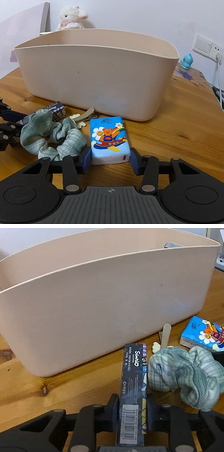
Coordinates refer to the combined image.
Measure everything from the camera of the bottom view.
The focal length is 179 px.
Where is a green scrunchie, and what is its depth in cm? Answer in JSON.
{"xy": [187, 376], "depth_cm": 12.9}
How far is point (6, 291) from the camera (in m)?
0.095
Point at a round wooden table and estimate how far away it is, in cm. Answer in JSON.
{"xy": [1, 385], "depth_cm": 18.2}
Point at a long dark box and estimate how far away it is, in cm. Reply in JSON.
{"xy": [133, 381], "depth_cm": 13.4}
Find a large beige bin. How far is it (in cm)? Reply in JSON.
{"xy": [96, 295], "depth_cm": 13.7}
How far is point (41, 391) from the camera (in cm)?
17.9
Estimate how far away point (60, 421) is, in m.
0.083
